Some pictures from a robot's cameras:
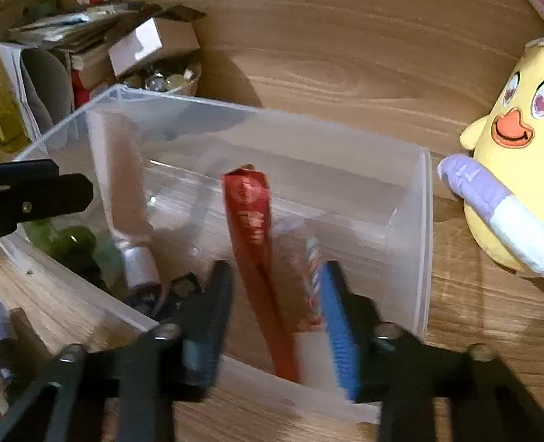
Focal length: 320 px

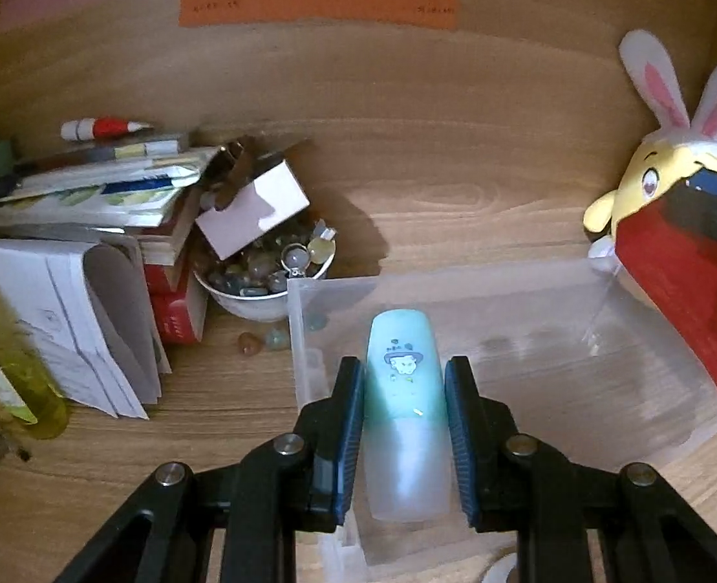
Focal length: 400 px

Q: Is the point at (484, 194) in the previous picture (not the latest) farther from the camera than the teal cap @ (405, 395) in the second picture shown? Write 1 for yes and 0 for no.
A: 1
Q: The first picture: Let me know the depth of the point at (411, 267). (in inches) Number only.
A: 5.7
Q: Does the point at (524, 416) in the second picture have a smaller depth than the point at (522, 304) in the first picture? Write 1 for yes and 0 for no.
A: 0
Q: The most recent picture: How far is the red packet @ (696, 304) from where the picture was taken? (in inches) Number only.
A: 5.6
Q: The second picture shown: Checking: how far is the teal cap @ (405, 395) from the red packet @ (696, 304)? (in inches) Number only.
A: 6.2
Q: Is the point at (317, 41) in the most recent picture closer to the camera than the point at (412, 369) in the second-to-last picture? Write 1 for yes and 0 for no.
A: 0
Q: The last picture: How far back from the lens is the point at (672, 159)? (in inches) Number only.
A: 10.1
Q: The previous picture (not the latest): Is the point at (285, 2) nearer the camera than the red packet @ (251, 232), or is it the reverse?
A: red packet @ (251, 232)
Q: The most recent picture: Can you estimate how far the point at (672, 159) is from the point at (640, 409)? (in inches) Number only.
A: 8.7
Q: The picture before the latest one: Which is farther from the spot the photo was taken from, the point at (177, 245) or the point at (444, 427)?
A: point at (177, 245)
